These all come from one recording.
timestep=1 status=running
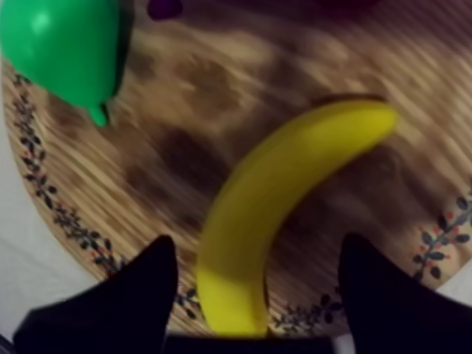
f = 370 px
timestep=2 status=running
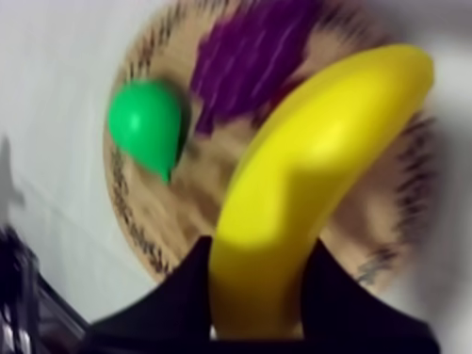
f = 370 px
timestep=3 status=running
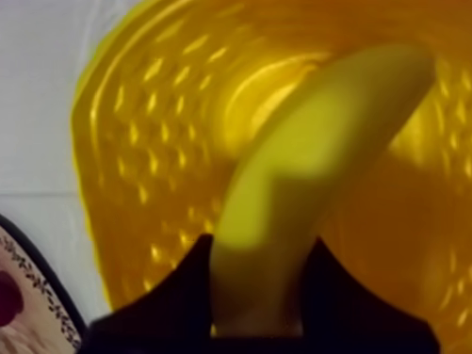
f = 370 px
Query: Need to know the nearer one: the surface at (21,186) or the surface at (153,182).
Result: The surface at (153,182)
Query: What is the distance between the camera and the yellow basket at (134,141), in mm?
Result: Approx. 164 mm
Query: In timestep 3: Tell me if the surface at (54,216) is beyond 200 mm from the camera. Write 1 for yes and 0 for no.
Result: 1
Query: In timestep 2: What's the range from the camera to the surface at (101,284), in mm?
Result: Approx. 435 mm
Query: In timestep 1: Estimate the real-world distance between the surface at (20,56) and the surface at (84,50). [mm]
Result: Approx. 32 mm
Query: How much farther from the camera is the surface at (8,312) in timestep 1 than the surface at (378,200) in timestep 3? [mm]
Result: 92 mm
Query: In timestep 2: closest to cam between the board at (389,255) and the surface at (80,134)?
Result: The board at (389,255)
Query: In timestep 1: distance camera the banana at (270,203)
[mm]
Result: Approx. 147 mm
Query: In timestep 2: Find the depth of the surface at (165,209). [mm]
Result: Approx. 348 mm
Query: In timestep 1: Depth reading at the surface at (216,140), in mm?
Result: Approx. 182 mm
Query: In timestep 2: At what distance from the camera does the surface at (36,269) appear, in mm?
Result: Approx. 505 mm
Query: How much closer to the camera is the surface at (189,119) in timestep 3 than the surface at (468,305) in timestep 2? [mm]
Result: 47 mm
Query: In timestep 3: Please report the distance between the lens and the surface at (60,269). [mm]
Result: Approx. 294 mm
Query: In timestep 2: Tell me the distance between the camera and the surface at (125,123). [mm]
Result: Approx. 280 mm
